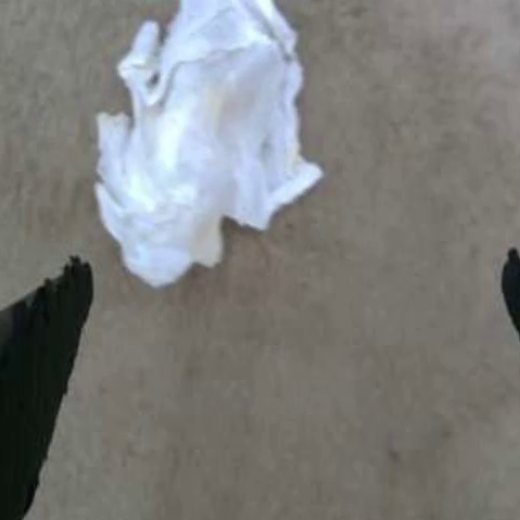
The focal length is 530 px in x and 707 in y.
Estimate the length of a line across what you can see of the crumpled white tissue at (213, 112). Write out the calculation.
Physical span ≈ 9.0 cm
Edges: (97, 135), (297, 96)
Apparent span = √((297 − 97)² + (135 − 96)²) = 204 px
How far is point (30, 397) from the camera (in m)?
0.10
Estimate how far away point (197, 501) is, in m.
0.22
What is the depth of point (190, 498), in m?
0.21
